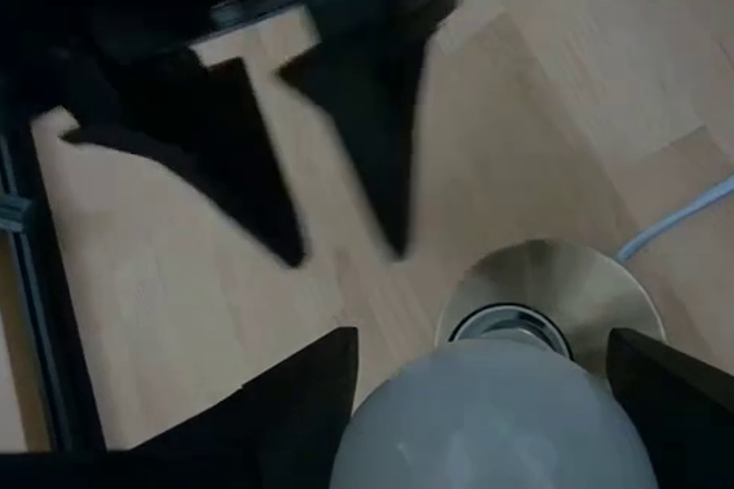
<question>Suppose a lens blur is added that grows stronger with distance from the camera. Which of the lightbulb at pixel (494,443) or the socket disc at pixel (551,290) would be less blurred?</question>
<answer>The lightbulb.</answer>
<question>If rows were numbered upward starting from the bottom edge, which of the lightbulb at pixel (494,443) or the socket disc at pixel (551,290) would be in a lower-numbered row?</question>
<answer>The lightbulb.</answer>
